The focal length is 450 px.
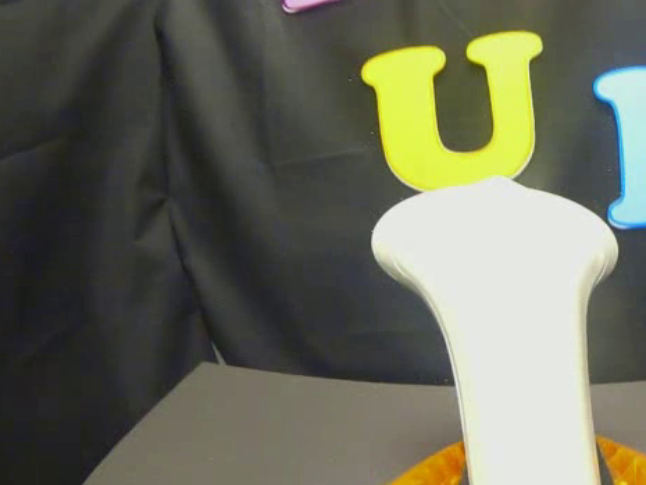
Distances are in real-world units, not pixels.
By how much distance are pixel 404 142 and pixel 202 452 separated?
64.1cm

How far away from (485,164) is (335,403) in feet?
1.798

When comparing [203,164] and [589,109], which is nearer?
[589,109]

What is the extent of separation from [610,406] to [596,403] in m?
0.012

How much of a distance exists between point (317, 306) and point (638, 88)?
29.82 inches

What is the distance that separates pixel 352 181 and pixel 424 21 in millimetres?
354

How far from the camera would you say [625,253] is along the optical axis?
0.654 metres

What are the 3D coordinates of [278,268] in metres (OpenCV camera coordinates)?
(-0.092, 0.058, 0.921)

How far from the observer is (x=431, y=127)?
0.762 metres

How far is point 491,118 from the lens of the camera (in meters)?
0.723

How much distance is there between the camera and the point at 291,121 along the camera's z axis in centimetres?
83.8

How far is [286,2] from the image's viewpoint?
79.0 centimetres

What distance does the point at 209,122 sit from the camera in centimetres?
87.6

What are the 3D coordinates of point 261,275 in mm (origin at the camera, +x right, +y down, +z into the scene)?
(-130, 75, 939)

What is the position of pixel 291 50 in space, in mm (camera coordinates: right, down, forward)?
(-96, -403, 807)

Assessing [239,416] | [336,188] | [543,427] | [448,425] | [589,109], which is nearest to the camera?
[543,427]

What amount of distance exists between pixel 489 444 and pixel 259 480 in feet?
0.933

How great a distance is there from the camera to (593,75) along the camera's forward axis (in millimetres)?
617

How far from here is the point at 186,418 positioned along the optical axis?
1.376 ft

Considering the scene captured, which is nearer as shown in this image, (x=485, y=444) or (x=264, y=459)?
(x=485, y=444)

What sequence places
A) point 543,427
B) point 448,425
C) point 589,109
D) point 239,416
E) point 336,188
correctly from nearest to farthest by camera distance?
point 543,427 → point 448,425 → point 239,416 → point 589,109 → point 336,188

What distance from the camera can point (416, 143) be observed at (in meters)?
0.778

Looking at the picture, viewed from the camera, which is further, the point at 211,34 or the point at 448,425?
the point at 211,34
